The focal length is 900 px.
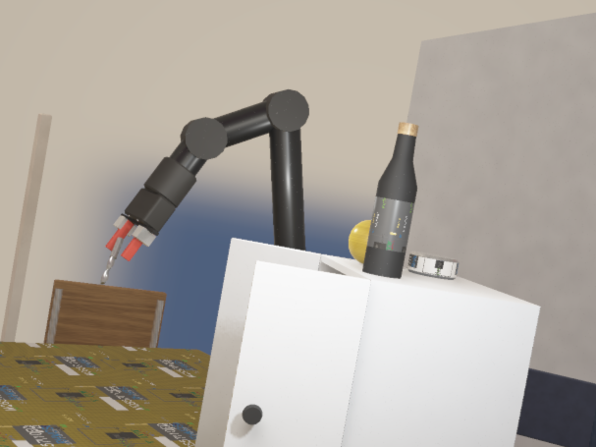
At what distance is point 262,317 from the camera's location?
1224 millimetres

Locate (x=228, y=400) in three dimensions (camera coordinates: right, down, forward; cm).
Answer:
(-12.2, 31.0, 158.9)

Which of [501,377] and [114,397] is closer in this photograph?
[501,377]

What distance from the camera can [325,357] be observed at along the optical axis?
1235 millimetres

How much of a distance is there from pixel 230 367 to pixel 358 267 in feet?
1.07

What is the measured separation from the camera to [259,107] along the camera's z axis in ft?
5.53

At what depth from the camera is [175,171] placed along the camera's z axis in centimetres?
165.6

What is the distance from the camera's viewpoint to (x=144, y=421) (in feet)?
5.91

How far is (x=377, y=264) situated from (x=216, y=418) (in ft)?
1.51

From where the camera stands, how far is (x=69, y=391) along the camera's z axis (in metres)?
1.93

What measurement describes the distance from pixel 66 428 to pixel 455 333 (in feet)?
2.60

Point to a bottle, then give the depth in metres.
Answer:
(393, 209), 1.330 metres

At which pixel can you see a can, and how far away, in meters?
(433,265), 1.490 meters

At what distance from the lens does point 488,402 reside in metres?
1.29

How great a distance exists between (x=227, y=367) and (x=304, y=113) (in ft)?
1.59

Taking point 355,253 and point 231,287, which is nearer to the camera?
point 355,253

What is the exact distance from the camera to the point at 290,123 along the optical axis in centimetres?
167.0

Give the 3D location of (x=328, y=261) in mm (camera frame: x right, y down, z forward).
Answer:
(51, 64, 1509)
